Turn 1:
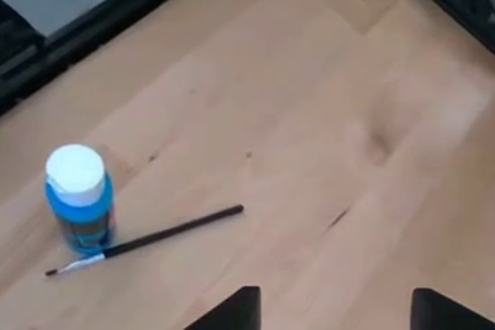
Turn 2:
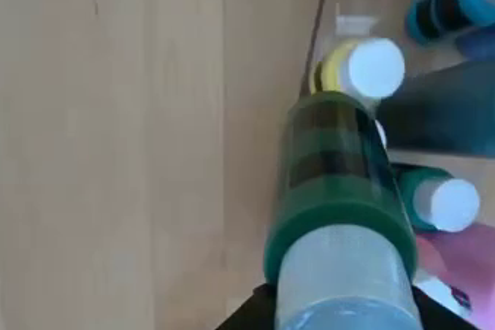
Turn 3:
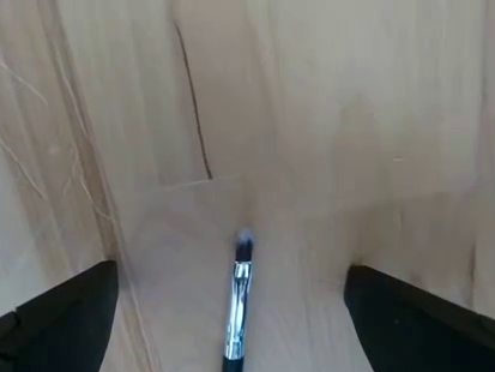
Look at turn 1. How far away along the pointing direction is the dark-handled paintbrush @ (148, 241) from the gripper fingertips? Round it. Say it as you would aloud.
Eight inches.

